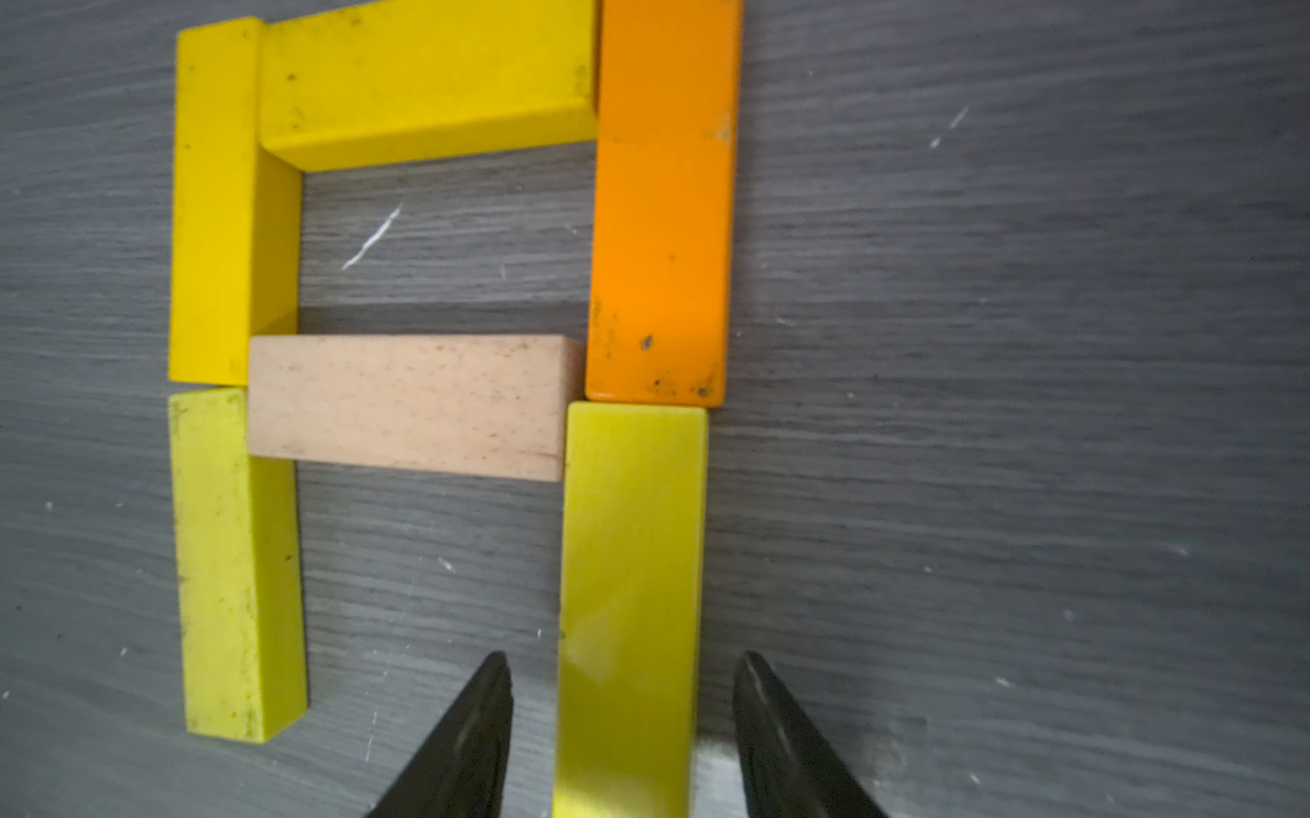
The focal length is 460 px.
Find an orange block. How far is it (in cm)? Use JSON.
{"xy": [662, 204], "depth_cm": 9.0}
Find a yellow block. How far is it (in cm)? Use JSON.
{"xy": [631, 538], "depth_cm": 8.6}
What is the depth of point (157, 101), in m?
0.145
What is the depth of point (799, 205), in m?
0.097
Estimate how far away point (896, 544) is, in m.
0.093
